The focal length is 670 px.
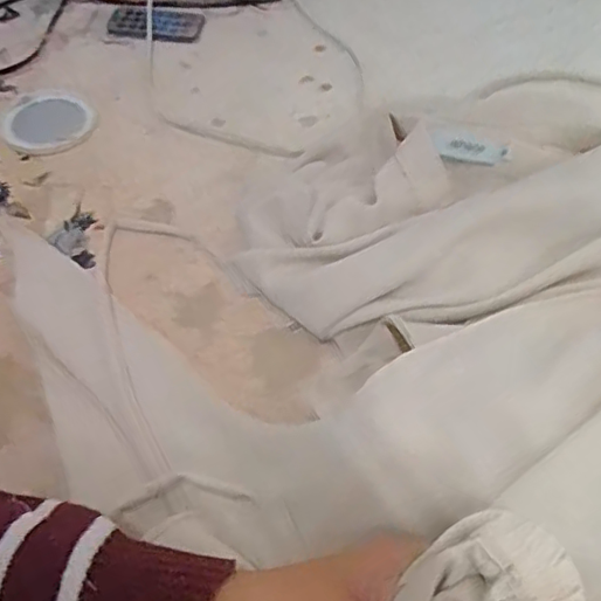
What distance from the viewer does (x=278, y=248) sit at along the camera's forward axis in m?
0.416

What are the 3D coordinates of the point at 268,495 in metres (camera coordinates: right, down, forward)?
(-0.016, 0.094, 0.329)

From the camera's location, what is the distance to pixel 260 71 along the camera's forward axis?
56.8cm

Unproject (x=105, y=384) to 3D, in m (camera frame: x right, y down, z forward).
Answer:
(-0.113, 0.048, 0.388)

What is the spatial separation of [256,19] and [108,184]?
23.8 cm

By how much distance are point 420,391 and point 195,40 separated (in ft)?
1.377

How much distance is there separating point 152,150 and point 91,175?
5.0 cm

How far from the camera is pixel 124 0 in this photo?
0.636 metres

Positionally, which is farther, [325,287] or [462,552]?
[325,287]

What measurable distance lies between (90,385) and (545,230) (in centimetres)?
28.2

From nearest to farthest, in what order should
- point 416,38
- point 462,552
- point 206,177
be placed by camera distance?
point 462,552, point 206,177, point 416,38

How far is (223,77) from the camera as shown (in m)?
0.562

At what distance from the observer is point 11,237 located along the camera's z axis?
1.494 ft

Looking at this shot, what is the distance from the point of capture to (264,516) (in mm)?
324

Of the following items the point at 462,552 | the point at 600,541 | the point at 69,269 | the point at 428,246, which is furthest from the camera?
the point at 69,269

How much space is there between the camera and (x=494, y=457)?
30.1 centimetres

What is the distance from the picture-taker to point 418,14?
630 mm

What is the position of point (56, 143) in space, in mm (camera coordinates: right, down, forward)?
(-189, -122, 509)

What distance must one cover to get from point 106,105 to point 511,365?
1.236 ft

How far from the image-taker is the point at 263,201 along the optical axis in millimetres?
444

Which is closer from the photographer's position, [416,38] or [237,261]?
[237,261]

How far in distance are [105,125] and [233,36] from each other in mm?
161

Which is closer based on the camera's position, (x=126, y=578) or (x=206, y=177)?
(x=126, y=578)
